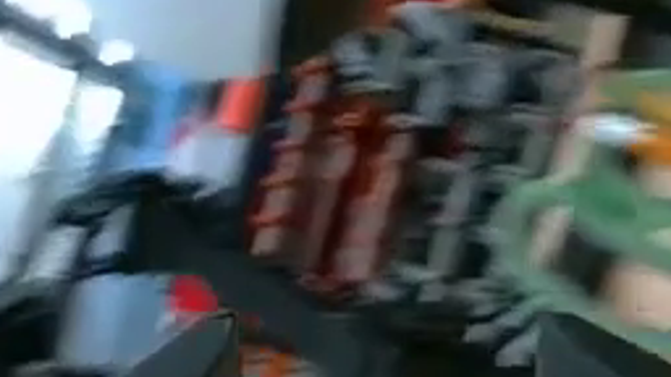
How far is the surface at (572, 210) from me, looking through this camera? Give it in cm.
25.2 centimetres

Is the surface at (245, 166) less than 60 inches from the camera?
nope

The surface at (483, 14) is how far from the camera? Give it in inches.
85.2 inches

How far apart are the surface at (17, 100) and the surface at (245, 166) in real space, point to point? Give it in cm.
221.5 centimetres

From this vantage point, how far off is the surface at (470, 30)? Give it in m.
2.168 metres

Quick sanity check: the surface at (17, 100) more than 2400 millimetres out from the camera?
yep

